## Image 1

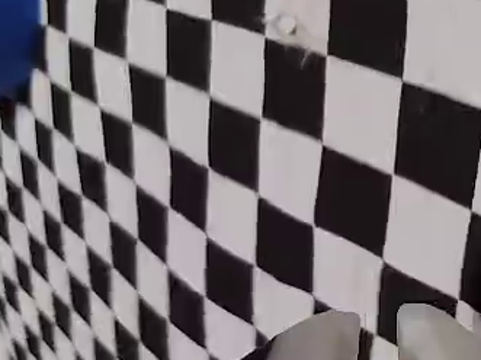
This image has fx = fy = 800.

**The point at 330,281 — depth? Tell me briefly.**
Somewhere near 18.2 centimetres.

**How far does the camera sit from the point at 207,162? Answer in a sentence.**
It's 21.0 centimetres away.

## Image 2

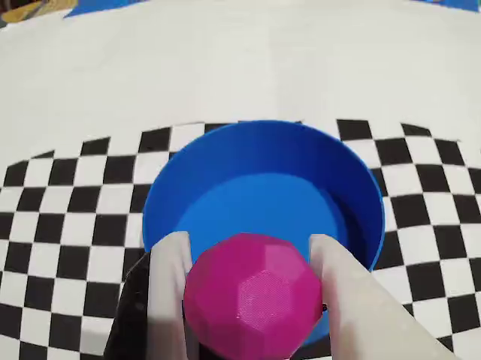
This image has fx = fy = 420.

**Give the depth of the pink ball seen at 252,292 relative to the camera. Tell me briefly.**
Around 8.6 centimetres.

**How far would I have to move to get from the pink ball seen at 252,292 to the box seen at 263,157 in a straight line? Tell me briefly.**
About 13.5 centimetres.

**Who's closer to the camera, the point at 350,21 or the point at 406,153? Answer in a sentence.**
The point at 406,153 is closest.

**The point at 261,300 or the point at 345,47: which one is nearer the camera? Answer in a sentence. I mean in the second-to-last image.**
The point at 345,47 is closer to the camera.

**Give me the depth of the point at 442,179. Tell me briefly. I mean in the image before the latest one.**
Looks like 14.8 centimetres.

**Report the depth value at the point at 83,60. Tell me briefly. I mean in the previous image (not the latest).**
Maybe 25.3 centimetres.

